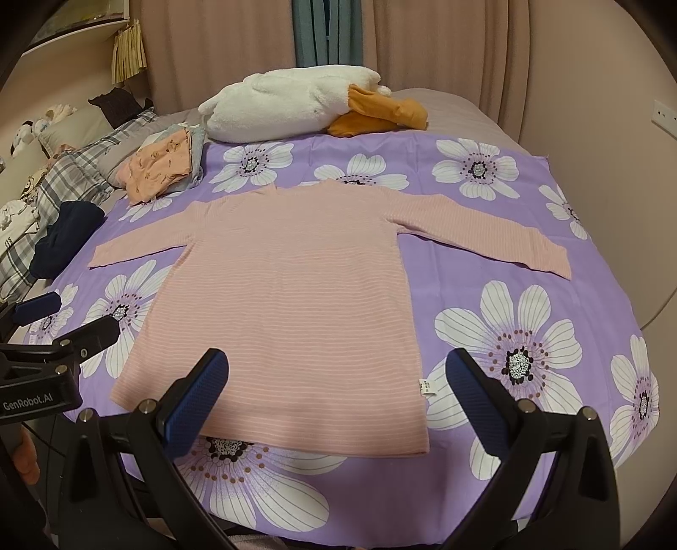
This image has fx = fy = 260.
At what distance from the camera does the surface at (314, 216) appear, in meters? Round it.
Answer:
0.45 m
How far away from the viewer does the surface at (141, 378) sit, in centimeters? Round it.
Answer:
24 cm
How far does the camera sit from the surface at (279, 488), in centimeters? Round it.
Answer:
18 cm
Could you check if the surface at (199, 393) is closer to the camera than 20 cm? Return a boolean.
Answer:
true
